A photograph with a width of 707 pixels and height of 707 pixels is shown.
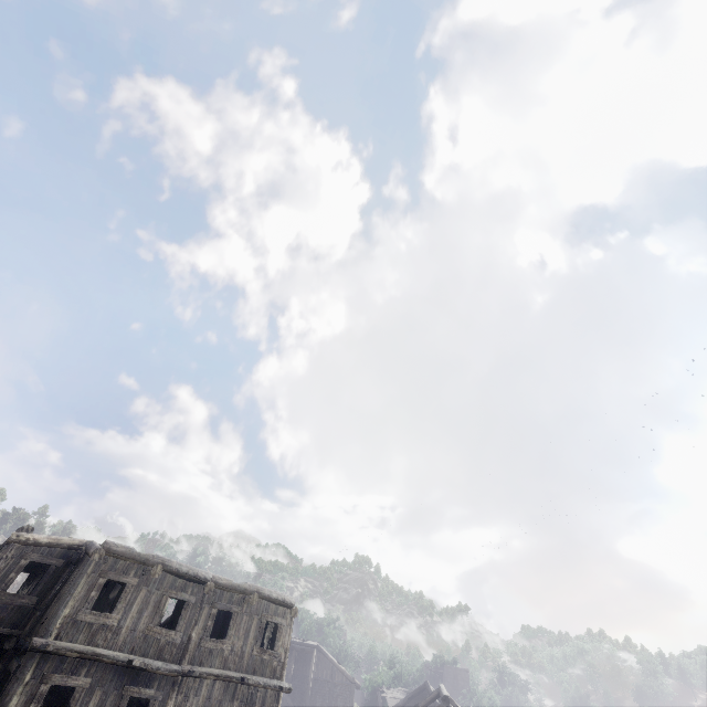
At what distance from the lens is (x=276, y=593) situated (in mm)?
16281

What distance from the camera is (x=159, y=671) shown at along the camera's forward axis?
1222 cm

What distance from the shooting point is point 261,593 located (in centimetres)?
1575

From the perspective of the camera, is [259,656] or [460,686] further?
[460,686]

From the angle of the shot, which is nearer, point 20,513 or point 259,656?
point 259,656

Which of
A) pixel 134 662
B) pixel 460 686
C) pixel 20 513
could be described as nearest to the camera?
pixel 134 662

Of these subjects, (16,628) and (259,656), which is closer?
(16,628)

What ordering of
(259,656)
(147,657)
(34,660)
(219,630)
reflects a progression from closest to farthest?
(34,660), (147,657), (259,656), (219,630)

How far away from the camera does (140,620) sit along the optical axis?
1260 centimetres

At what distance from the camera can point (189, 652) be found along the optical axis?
517 inches

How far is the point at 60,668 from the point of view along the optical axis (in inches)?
423

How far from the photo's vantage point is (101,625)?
11.8 metres

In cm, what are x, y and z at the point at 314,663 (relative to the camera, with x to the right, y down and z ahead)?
(-467, 3687, 4206)

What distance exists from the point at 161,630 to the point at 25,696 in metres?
3.64

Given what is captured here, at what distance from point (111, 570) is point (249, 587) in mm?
5600

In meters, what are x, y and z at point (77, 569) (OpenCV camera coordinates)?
(-10.01, 7.85, 12.84)

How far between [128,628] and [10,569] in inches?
186

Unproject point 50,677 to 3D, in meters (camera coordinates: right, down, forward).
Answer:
(-8.99, 9.61, 10.48)

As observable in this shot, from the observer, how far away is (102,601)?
602 inches

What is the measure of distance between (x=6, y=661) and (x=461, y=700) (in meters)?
69.4

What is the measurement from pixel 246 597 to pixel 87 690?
18.4 ft

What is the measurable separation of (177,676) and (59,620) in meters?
4.50

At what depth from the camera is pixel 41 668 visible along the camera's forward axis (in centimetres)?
1048
